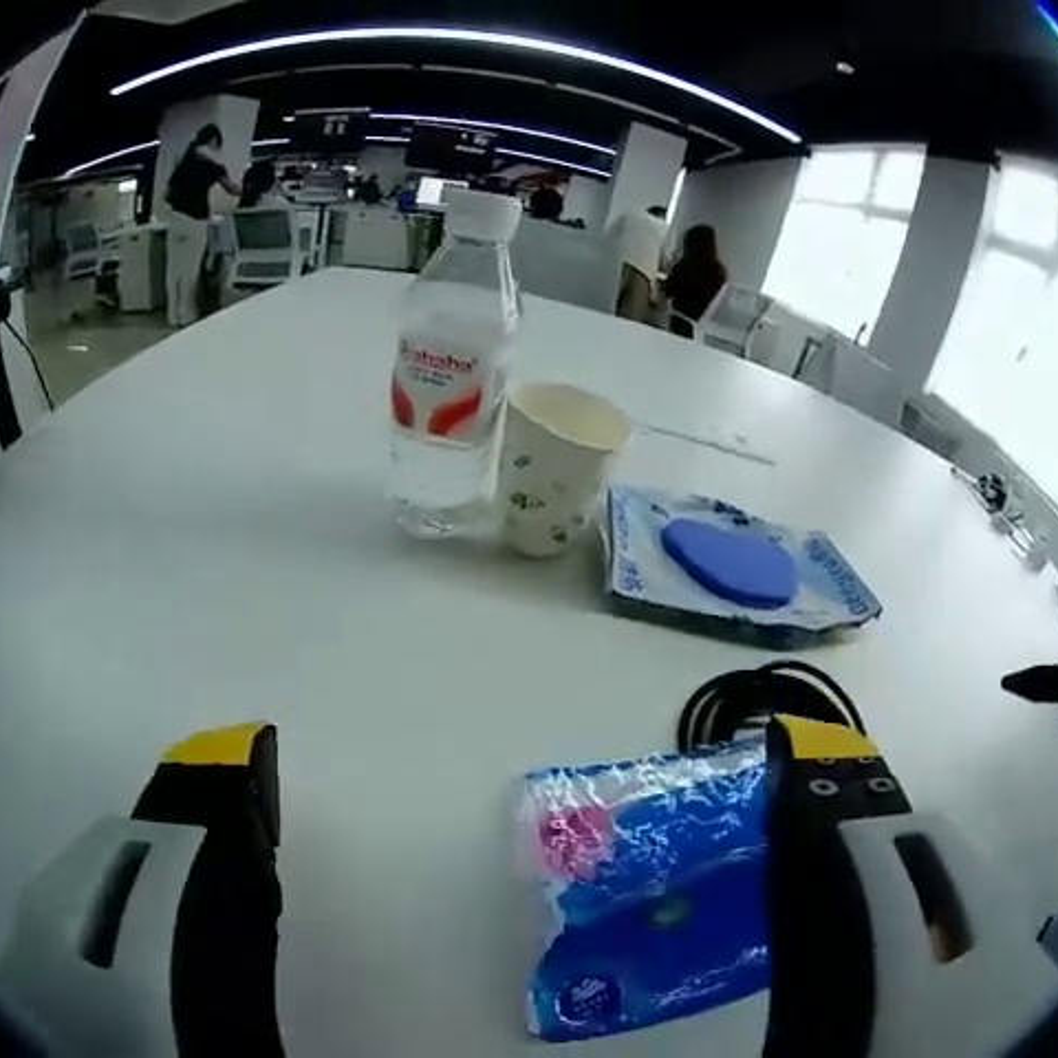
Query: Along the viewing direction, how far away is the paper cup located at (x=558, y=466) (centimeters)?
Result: Roughly 21.5 cm.
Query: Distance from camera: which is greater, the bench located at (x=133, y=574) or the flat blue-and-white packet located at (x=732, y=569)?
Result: It would be the flat blue-and-white packet.
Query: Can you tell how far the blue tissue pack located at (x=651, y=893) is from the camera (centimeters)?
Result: Its depth is about 10.7 cm.
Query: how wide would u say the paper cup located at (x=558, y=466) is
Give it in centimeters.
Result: Just about 5.3 cm.
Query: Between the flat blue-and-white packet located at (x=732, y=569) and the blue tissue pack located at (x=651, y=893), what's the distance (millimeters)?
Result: It comes to 206 mm.
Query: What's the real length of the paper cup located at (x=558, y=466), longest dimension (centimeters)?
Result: 9.7 cm.
